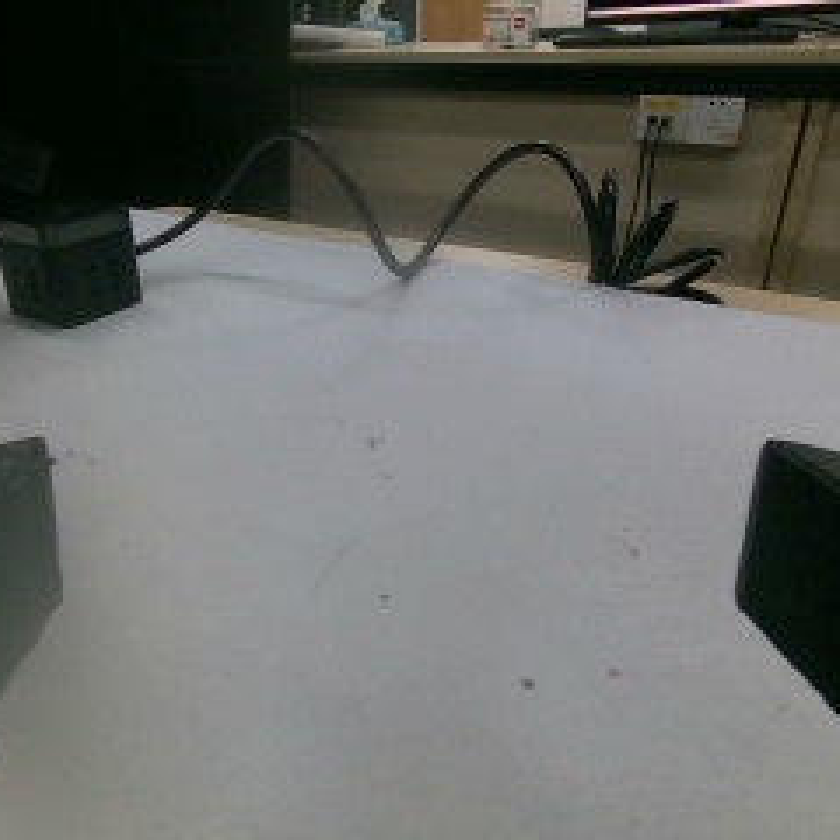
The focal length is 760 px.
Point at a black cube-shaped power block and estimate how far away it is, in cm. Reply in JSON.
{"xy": [68, 257], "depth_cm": 39.9}
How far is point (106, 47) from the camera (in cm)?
104.3
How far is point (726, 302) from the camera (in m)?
0.43
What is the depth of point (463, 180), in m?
1.62
